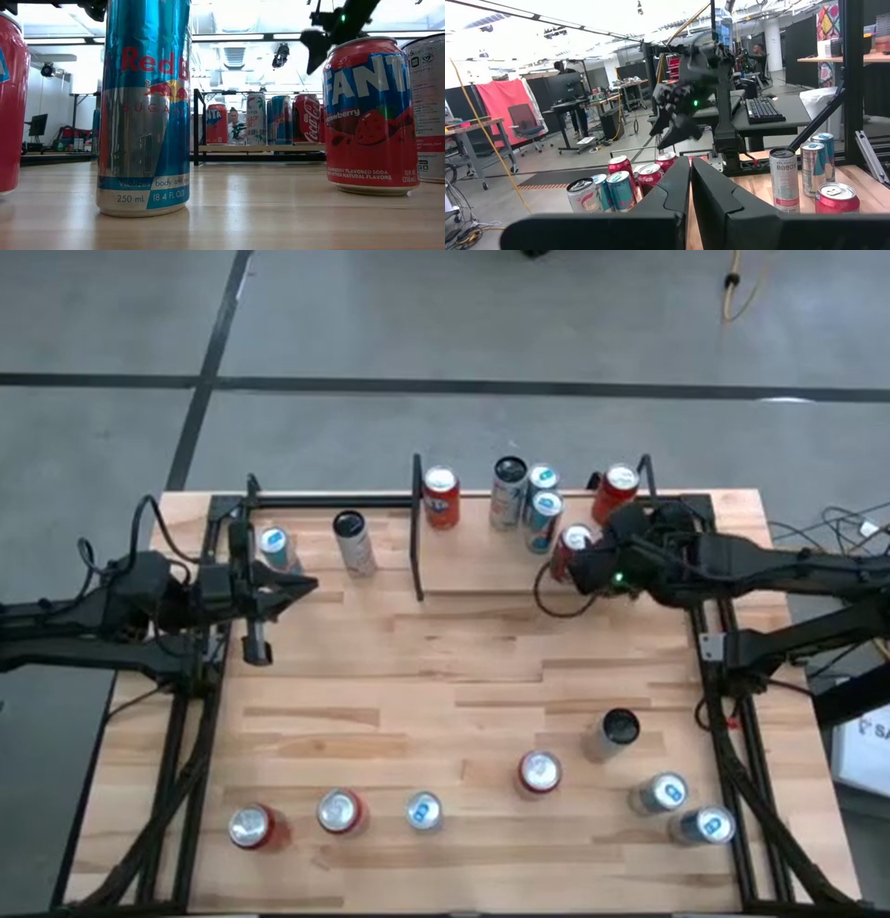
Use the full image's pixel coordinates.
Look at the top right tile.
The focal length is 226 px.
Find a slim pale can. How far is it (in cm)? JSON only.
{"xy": [784, 178], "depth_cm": 50.1}
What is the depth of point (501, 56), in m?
4.906
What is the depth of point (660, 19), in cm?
512.5
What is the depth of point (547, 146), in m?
5.057
